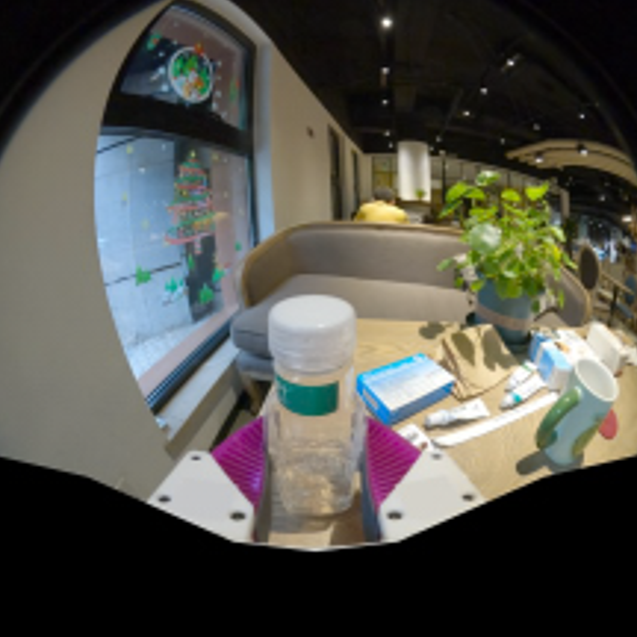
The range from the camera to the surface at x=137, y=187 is 0.61 metres.
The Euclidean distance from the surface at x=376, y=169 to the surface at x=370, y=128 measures 1.41 metres.
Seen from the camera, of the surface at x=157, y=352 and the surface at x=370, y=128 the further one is the surface at x=370, y=128.
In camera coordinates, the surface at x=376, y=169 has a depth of 5.28 metres.
